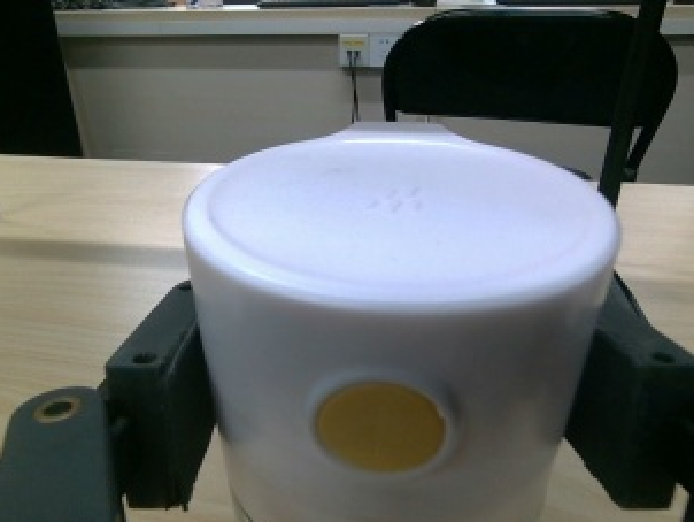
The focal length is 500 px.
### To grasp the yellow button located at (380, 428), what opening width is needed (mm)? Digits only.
16

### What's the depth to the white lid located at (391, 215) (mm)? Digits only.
68

